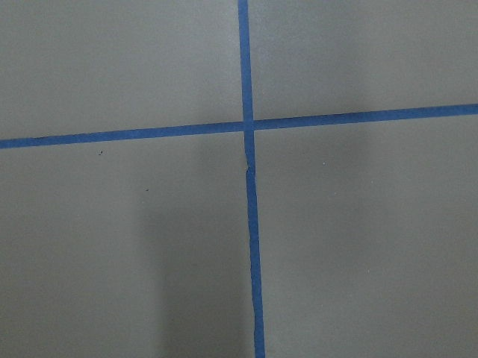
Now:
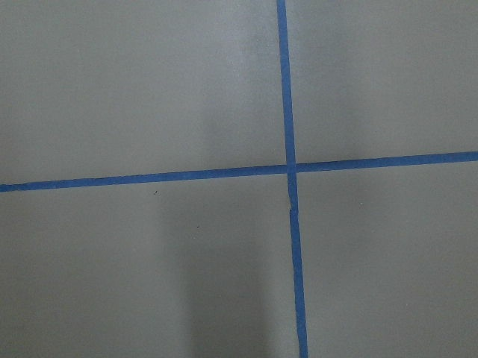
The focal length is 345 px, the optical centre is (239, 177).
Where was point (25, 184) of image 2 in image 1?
out of view
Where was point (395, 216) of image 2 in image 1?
[359, 177]
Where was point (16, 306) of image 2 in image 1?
out of view
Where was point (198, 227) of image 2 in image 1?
[147, 190]
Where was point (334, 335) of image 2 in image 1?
[291, 305]
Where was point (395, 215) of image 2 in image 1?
[359, 177]
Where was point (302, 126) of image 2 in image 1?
[261, 78]
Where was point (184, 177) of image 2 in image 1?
[132, 135]
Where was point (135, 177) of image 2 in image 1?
[79, 135]
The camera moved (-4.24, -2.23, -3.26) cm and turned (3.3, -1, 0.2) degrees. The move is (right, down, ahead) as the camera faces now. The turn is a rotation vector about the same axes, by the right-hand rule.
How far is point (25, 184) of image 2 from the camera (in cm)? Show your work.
Match in image 1: out of view, so can't triangulate
Depth by eye ≈ 42.9 cm
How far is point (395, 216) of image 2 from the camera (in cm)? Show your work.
Match in image 1: (359, 177)
Lens distortion: small
With the camera's turn undone = (359, 177) rotated by (-3.3, 1, -0.2) degrees = (366, 197)
Parallax in x = 366 − 395 = -29 px
Pixels from centre = 366 − 239 = 127 px
Depth = (focal length × move right − pixels from centre × move ahead) / parallax = (345 × (-4.24) − 127 × (-3.26)) / (-29) = (-1462.8 − (-414.02)) / (-29) = -1048.78 / (-29) = 36.2 cm
